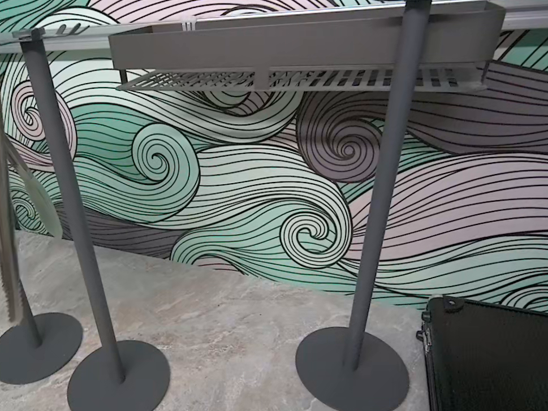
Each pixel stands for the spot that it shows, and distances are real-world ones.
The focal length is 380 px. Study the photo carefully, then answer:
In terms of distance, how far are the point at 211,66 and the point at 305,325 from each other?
381 mm

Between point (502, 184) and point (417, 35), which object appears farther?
point (502, 184)

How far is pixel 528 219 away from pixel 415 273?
148 millimetres

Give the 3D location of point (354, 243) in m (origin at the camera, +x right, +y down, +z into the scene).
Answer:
(0.121, 0.061, 0.660)

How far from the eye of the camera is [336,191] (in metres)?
0.639

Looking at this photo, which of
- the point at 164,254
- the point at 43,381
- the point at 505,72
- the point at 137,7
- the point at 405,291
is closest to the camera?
the point at 43,381

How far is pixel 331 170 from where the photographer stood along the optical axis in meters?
0.629

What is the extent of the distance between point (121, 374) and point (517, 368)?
0.474 meters

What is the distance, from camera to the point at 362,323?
0.504 metres

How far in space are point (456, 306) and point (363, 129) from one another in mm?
257

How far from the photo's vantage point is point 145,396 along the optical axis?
45.6 centimetres

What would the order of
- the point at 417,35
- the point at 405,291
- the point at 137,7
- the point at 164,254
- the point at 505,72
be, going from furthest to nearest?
1. the point at 164,254
2. the point at 405,291
3. the point at 137,7
4. the point at 505,72
5. the point at 417,35

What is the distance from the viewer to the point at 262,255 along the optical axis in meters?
0.704

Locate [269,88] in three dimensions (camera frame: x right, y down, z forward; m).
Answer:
(-0.010, -0.117, 0.439)

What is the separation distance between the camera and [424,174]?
0.600m

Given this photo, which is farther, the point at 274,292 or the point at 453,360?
the point at 274,292

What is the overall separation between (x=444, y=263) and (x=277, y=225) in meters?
0.247

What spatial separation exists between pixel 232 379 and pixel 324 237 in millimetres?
271

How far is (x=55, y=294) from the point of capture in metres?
0.605

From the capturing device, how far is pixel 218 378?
1.642 ft

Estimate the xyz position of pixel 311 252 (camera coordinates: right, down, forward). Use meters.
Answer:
(0.057, 0.078, 0.682)

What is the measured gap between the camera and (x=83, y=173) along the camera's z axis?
734mm

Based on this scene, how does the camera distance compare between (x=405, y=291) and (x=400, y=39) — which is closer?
(x=400, y=39)
